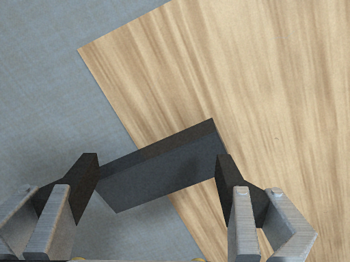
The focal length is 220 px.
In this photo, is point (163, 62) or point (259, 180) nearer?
point (163, 62)

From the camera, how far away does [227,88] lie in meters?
0.160

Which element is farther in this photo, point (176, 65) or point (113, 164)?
point (113, 164)

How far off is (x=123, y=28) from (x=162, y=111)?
0.209ft

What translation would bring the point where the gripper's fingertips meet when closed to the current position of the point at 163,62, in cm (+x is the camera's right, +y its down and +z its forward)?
(0.2, -6.8, 2.6)

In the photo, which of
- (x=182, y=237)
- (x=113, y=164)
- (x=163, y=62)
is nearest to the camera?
(x=163, y=62)

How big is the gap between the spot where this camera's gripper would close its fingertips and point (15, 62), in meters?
0.128

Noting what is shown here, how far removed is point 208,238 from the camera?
9.47 inches

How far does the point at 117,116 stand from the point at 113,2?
7.9 cm

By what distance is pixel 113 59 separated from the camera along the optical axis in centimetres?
15.1

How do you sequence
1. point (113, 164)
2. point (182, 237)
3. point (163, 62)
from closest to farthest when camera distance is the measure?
point (163, 62), point (113, 164), point (182, 237)

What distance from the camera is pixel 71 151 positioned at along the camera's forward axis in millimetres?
190

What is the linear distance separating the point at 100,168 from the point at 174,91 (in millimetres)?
94

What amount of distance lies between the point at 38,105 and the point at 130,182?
0.310 feet

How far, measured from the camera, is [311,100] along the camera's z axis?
0.164 meters

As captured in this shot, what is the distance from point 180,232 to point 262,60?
19.3 cm

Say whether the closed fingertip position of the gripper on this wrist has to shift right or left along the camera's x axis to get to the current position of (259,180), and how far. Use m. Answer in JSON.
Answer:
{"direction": "right", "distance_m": 0.089}

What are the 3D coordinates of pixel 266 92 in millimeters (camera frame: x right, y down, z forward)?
(69, -28, 162)

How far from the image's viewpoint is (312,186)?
20.4cm

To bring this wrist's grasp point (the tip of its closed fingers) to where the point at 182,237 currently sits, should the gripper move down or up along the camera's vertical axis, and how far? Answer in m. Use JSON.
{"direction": "down", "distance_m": 0.100}

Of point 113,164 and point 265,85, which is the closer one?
point 265,85

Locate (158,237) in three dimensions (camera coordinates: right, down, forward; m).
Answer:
(-0.019, 0.120, 0.243)

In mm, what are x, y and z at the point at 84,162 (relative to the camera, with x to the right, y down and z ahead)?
(-47, 17, 114)

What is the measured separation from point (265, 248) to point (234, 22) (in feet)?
0.787

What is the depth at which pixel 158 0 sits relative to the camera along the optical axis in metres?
0.136

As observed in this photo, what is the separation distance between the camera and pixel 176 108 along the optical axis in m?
0.168

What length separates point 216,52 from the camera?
14.9 cm
